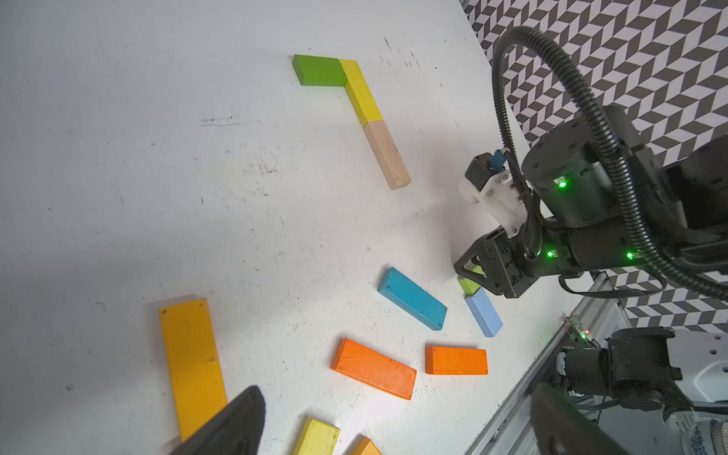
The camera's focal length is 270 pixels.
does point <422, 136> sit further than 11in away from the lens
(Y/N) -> Y.
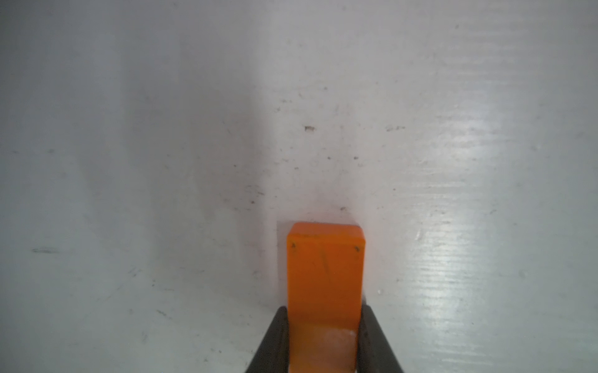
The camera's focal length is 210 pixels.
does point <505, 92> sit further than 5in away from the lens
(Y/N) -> N.
